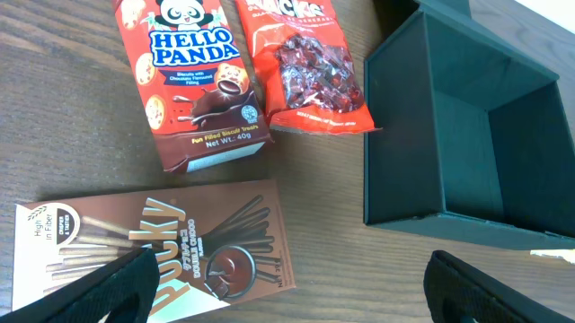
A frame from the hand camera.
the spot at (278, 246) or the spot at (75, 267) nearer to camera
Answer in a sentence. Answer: The spot at (75, 267) is closer.
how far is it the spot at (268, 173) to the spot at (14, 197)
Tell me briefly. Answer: Best guess: 15.9 centimeters.
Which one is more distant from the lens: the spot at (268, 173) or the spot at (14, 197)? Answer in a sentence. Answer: The spot at (268, 173) is further.
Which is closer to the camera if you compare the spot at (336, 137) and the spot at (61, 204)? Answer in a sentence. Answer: It's the spot at (61, 204).
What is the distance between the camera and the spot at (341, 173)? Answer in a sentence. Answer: It's about 26.7 centimeters away.
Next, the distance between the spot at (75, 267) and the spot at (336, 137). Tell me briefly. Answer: Just about 21.5 centimeters.
